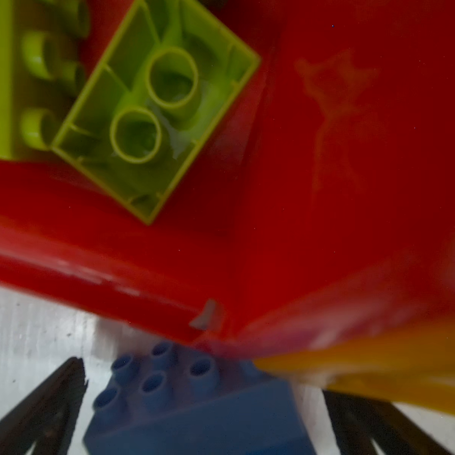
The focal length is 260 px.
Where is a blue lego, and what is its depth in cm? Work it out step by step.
Location: (182, 402)
Edge pixels: (95, 398), (293, 398)
Size in pixels = 293 - 95 = 198 px
Actual size: about 6.1 cm
Distance from the camera = focal length * actual size / size in pixels = 260 * 6.1 / 198 = 8.0 cm
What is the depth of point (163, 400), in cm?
7.6
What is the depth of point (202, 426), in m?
0.074
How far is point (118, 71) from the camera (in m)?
0.067
